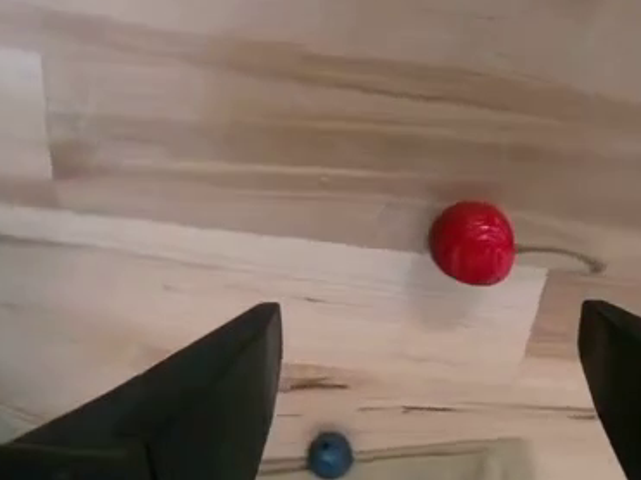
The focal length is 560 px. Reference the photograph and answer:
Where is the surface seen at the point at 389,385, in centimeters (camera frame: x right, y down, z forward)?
(2.3, 4.8, 18.4)

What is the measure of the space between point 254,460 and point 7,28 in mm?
124

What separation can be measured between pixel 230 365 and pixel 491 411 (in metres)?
0.132

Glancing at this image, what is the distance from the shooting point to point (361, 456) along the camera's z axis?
7.73 inches

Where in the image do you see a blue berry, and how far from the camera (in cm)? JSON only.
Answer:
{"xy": [329, 456], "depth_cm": 18.5}

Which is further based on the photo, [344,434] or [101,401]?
[344,434]

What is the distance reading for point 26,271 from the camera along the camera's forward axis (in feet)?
0.585

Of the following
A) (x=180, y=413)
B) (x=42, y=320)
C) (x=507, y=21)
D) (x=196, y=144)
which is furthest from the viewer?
(x=42, y=320)

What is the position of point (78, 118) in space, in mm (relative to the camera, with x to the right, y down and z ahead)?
(-64, -33, 156)

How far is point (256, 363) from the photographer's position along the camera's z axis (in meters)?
0.092

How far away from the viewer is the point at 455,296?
16.8 cm

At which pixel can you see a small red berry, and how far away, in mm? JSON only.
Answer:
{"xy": [472, 244], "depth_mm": 143}

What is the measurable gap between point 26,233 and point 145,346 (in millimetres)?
48

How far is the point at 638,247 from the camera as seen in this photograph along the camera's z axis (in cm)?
15.6

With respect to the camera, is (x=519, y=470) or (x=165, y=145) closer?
(x=165, y=145)

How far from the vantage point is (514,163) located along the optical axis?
149 mm

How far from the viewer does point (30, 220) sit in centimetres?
17.1

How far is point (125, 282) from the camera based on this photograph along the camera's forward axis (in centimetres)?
17.7
